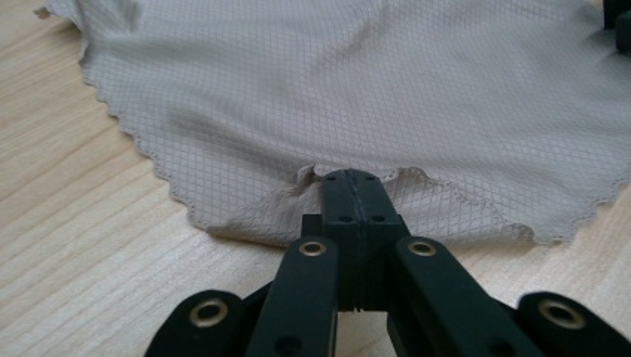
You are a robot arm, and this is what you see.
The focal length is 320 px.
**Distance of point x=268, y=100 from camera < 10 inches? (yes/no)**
yes

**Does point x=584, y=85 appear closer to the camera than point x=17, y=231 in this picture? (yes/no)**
no

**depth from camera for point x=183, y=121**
5.5 inches from the camera.

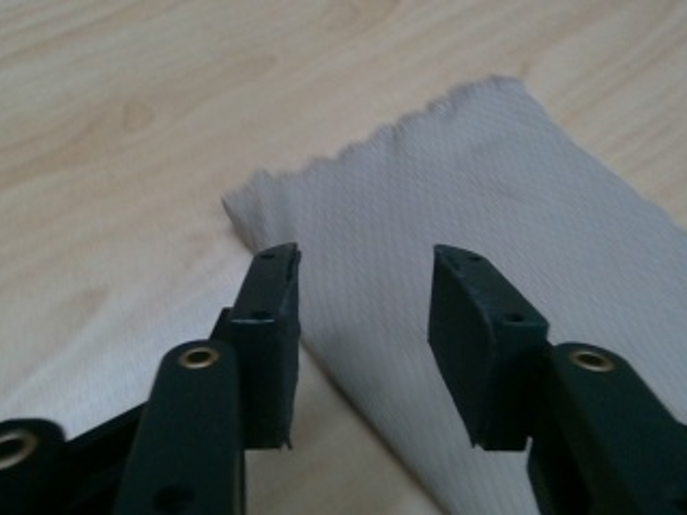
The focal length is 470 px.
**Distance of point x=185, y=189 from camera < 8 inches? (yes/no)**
yes

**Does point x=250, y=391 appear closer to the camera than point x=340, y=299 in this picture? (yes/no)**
yes

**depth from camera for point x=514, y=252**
6.0 inches from the camera.

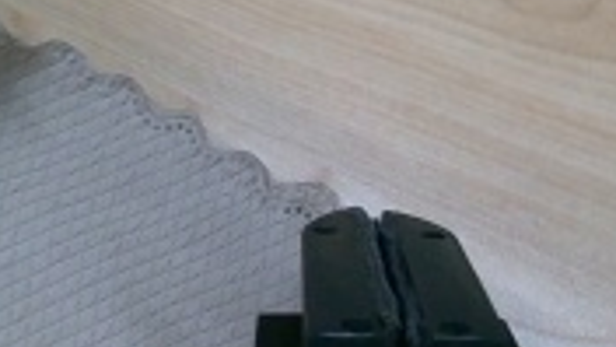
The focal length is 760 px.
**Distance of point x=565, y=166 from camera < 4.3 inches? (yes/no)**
no

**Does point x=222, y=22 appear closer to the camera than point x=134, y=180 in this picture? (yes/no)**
no

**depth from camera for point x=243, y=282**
4.7 inches from the camera.

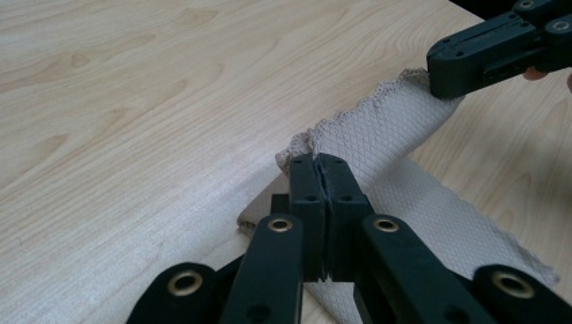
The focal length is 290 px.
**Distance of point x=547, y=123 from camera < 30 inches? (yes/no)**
yes

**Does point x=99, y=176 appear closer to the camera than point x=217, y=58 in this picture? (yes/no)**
yes

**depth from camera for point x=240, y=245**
6.0 inches from the camera.

